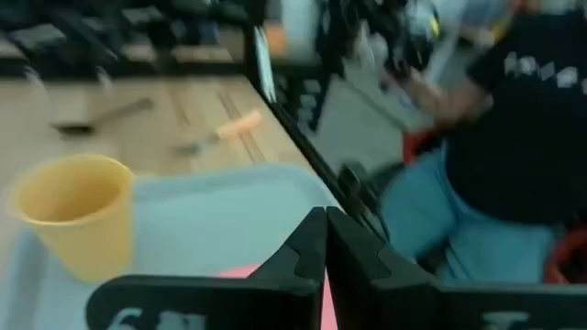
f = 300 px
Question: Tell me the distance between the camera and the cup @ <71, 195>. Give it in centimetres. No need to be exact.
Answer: 27 cm

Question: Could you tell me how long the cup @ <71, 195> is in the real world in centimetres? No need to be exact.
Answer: 11 cm

